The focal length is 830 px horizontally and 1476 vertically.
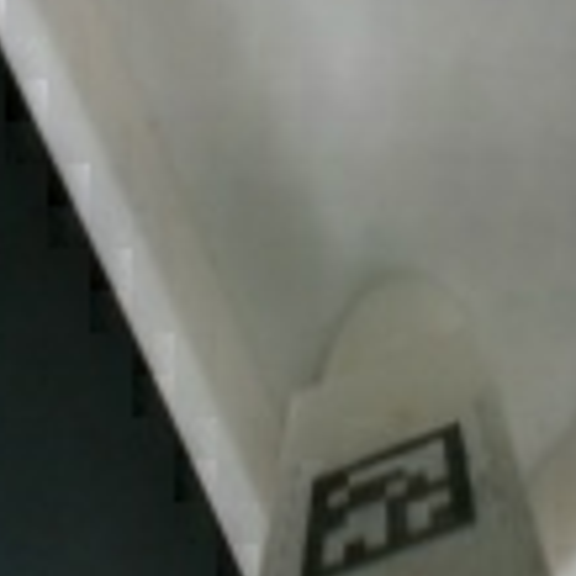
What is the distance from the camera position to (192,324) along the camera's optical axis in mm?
140

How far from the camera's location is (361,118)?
15.2 centimetres

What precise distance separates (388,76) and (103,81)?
0.05m

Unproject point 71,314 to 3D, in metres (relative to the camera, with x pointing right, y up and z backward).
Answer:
(-0.042, -0.003, -0.167)

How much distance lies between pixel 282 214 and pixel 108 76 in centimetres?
3.4

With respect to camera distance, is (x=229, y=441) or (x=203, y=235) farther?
(x=203, y=235)

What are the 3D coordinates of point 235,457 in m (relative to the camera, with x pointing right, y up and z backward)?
(-0.008, -0.015, -0.136)

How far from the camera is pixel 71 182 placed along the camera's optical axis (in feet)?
0.44

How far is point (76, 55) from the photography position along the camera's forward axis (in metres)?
0.14

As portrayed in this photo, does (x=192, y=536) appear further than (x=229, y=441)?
Yes

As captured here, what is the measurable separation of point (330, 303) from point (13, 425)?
6.6 centimetres

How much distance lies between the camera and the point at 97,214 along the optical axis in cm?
13.4

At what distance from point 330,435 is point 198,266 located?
1.67 inches

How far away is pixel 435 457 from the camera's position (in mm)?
102

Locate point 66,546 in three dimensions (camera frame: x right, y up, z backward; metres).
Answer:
(-0.045, -0.030, -0.174)

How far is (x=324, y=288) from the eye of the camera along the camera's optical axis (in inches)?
6.17

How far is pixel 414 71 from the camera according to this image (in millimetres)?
150

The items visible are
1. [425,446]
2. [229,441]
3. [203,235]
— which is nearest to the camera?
[425,446]

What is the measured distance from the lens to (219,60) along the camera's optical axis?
154mm

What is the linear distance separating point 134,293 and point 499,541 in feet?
0.23

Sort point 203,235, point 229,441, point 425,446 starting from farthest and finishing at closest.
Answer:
point 203,235, point 229,441, point 425,446

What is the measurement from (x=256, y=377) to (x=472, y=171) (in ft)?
0.15
